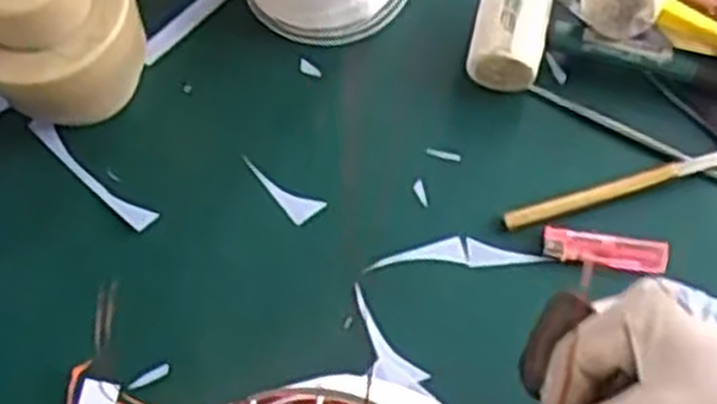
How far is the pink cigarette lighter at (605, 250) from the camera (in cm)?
59.8
